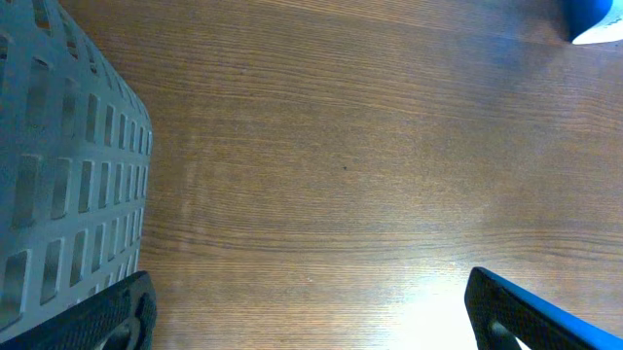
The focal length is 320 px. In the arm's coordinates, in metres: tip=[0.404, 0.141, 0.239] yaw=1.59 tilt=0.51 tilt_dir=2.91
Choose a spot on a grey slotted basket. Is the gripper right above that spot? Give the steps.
Grey slotted basket: pixel (76, 125)
Going straight down, the gripper lands at: (279, 215)
Offset right in the image ≈ -0.104 m
Offset up in the image ≈ 0.059 m
Image right, in the arm's axes = (cos(yaw), sin(yaw)) = (cos(1.59), sin(1.59)) = (-0.019, 1.000)
Image up, in the arm's axes = (-sin(yaw), cos(yaw)) = (-1.000, -0.019)
Move = offset right * image right + offset up * image up = -0.104 * (-0.019, 1.000) + 0.059 * (-1.000, -0.019) = (-0.057, -0.105) m
New position = tip + move = (0.404, 0.141) + (-0.057, -0.105) = (0.347, 0.036) m
Distance to move = sqrt((-0.057)^2 + (-0.105)^2) = 0.119 m
Lined up (within 0.02 m)? 0.119 >= 0.02, so no
